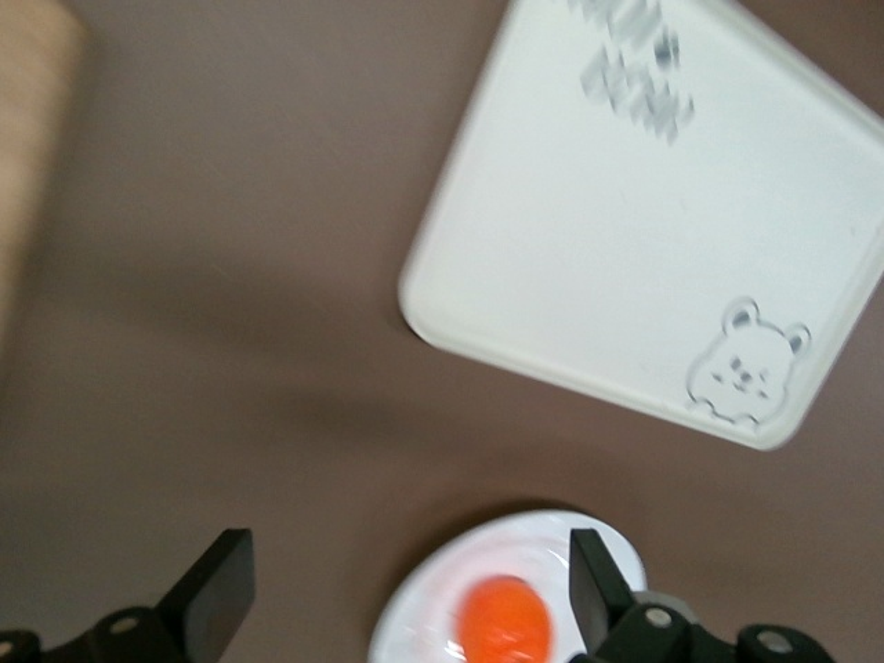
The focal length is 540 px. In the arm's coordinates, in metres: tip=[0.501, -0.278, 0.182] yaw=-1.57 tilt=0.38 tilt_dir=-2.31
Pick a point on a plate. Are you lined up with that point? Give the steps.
Plate: at (413, 613)
Spot straight below the gripper: (342, 341)
Error right in the picture ≈ 0.032 m
Error up in the picture ≈ -0.212 m
Picture right, in the arm's axes = (cos(yaw), sin(yaw)) = (cos(-1.57), sin(-1.57)) = (0.001, -1.000)
Picture up, in the arm's axes = (-sin(yaw), cos(yaw)) = (1.000, 0.001)
Move = error right × picture right + error up × picture up = 0.032 × (0.001, -1.000) + (-0.212) × (1.000, 0.001) = (-0.212, -0.032) m
Goal = tip + move = (0.501, -0.278) + (-0.212, -0.032) = (0.289, -0.310) m
Distance to move = √((-0.212)² + (-0.032)²) = 0.214 m
Lined up (within 0.02 m)? 0.214 ≥ 0.02, so no
